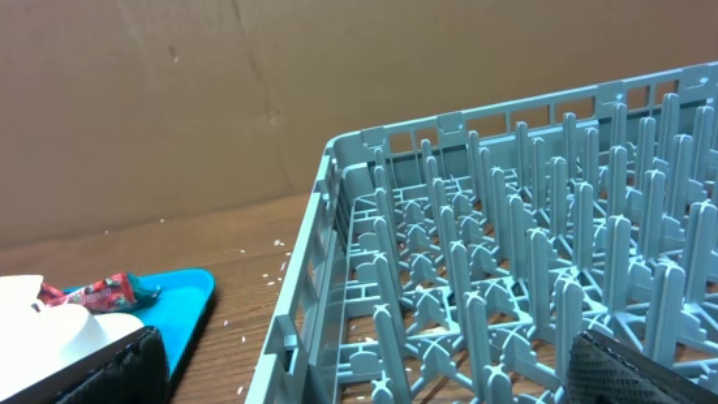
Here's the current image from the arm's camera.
Need depth of the surface at (673, 399) from the camera. Give it in cm. Digits only.
=> 6.4
Estimate depth: the surface at (128, 197). Give it in cm. Digits only.
=> 65.9
How far off is the surface at (606, 25) from whoever took this picture (cm)? Digits only.
=> 52.7
